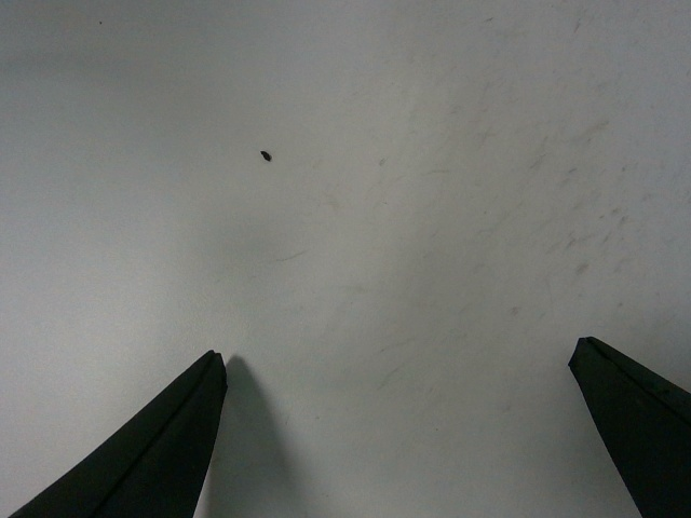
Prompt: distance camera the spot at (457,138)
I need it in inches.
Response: The spot at (457,138) sits 4 in from the camera.

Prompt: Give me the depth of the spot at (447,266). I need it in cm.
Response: In this image, the depth of the spot at (447,266) is roughly 10 cm.

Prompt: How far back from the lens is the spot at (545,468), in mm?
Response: The range from the camera to the spot at (545,468) is 94 mm.

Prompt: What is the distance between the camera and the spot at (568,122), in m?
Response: In camera coordinates, the spot at (568,122) has a depth of 0.11 m.

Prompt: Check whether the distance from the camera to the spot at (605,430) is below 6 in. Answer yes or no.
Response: yes

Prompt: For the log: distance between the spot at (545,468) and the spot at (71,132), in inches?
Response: Taking depth into account, the spot at (545,468) and the spot at (71,132) are 6 in apart.

